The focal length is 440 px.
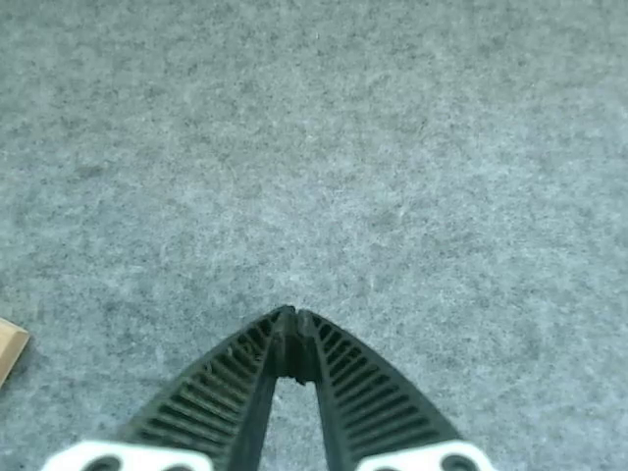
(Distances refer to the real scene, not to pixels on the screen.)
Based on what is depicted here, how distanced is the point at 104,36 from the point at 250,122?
0.096 meters

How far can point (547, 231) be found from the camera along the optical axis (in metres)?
0.173

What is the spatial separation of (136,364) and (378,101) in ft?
0.486

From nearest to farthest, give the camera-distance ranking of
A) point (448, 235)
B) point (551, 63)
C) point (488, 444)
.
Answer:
point (488, 444) → point (448, 235) → point (551, 63)

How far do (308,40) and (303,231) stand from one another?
9.8cm

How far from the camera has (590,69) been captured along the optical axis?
197 mm

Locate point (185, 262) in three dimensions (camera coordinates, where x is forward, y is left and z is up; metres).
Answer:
(0.180, 0.057, -0.011)

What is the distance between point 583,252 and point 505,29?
11.1cm

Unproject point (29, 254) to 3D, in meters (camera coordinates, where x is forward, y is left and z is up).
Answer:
(0.187, 0.124, -0.008)

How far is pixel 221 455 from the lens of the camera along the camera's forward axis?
7.8 centimetres

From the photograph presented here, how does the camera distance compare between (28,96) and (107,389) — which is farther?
(28,96)

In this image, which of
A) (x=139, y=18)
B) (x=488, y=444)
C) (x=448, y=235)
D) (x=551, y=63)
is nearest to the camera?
(x=488, y=444)

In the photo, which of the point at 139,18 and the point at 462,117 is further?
the point at 139,18

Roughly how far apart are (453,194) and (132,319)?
0.451ft

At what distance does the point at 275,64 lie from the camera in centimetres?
21.1

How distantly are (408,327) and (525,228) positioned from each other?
0.200 feet

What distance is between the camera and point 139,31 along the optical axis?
0.737ft

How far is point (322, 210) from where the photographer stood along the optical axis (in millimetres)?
183

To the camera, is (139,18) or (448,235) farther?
(139,18)

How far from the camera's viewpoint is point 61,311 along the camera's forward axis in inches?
6.98

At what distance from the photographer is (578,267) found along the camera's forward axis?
0.549ft

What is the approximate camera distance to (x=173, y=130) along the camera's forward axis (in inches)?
7.97

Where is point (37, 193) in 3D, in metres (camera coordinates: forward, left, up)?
(0.197, 0.127, 0.019)
